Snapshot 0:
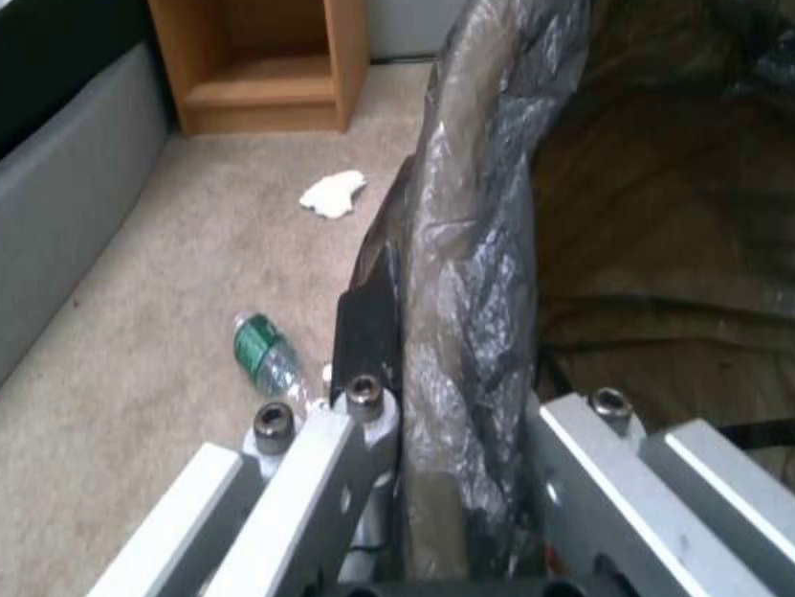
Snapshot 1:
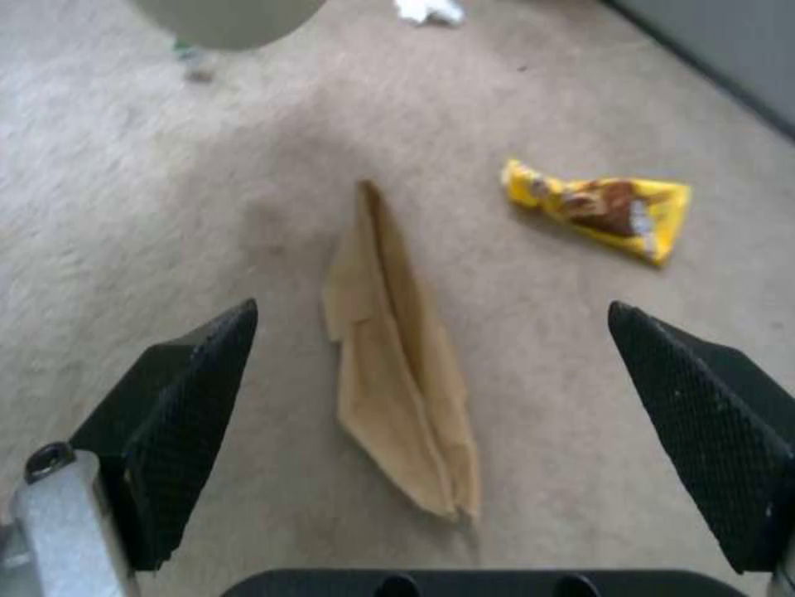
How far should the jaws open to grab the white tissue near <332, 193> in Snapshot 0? 11.4 centimetres
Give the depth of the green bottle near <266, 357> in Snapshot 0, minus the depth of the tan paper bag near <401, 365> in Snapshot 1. 28.0 centimetres
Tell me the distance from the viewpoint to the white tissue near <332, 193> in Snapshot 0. 86.7 centimetres
